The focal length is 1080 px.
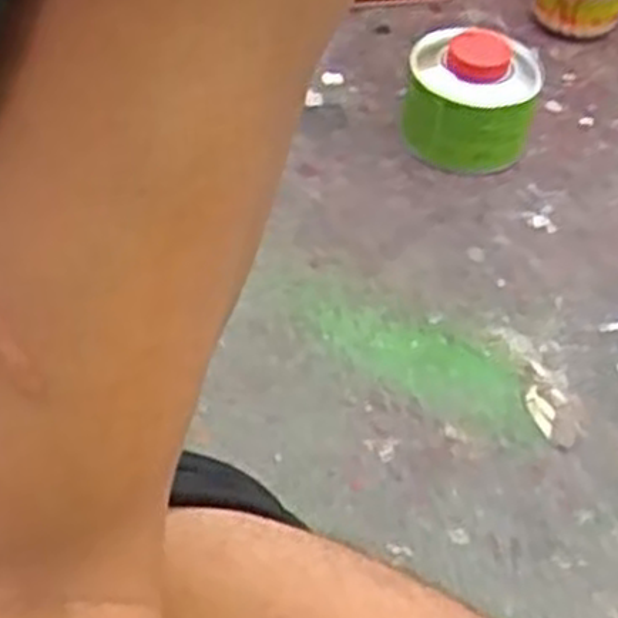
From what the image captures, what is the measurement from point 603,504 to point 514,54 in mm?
368

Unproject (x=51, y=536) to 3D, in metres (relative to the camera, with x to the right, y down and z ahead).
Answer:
(-0.060, 0.053, 0.248)

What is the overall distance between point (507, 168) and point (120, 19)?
66.2cm

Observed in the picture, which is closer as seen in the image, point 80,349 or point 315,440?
point 80,349

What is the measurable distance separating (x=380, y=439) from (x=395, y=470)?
0.024m

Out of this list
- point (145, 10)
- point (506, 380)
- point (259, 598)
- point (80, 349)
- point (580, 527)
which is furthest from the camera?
point (506, 380)

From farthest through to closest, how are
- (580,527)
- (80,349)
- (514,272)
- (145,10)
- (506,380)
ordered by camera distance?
1. (514,272)
2. (506,380)
3. (580,527)
4. (80,349)
5. (145,10)

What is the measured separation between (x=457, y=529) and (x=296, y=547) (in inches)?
11.47

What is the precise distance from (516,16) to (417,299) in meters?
0.356

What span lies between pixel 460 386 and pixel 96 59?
495mm

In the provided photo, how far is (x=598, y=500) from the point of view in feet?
2.018

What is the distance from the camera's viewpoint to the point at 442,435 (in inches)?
25.40

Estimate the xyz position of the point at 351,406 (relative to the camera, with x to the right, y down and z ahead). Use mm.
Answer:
(26, 61, 660)

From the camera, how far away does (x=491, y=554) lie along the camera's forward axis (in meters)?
0.589

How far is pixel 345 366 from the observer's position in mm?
685

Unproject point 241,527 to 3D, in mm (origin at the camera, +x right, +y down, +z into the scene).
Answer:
(-21, 69, 335)

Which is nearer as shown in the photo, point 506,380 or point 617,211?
point 506,380

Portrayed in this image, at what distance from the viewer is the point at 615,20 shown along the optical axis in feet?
3.247

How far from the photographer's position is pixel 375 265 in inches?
29.82

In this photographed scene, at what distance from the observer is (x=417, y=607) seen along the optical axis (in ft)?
0.972

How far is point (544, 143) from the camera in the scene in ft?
2.871

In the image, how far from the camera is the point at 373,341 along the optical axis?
69.9cm

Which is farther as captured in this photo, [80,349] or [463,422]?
[463,422]
